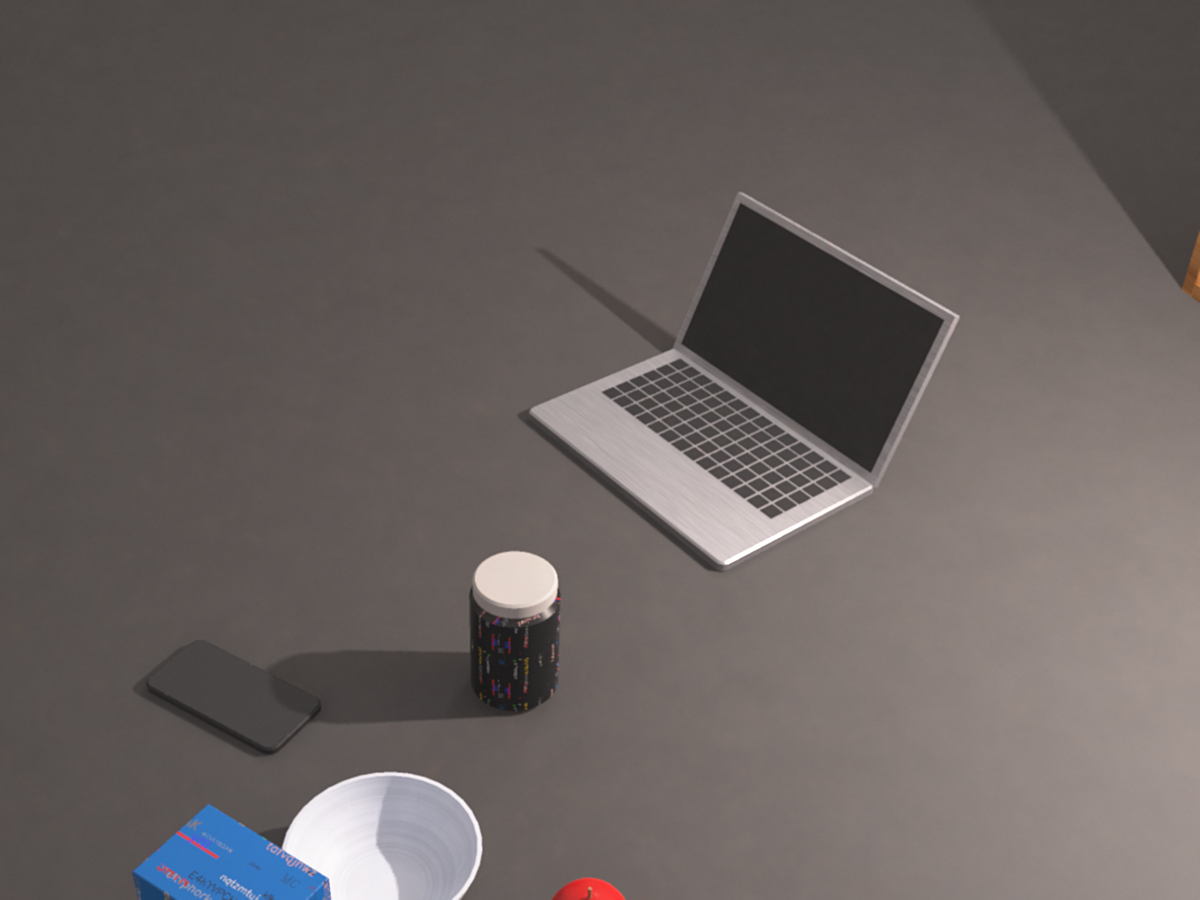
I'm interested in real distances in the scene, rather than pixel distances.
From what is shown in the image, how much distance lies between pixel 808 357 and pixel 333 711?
2.038 ft

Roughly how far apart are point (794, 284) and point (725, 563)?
33.8 centimetres

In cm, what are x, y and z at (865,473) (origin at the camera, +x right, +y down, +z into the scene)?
(26.6, 2.4, 154.4)

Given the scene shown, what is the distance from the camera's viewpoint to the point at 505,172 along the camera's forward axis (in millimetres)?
2080

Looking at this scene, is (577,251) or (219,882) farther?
(577,251)

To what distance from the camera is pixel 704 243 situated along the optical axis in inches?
76.52

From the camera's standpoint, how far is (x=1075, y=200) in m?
2.076

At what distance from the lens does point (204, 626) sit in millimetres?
1359

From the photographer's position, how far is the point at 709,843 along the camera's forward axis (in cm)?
118.9

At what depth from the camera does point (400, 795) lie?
46.21 inches

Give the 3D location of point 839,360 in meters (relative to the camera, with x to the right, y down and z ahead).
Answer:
(0.243, -0.091, 1.568)

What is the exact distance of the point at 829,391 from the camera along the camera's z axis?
1.576 m

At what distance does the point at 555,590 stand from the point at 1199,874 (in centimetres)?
54.2

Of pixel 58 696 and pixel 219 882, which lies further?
pixel 58 696

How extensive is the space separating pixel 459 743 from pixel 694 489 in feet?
1.278

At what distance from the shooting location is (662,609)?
139.9 centimetres

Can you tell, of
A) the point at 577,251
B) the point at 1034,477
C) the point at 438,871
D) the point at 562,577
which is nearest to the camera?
the point at 438,871
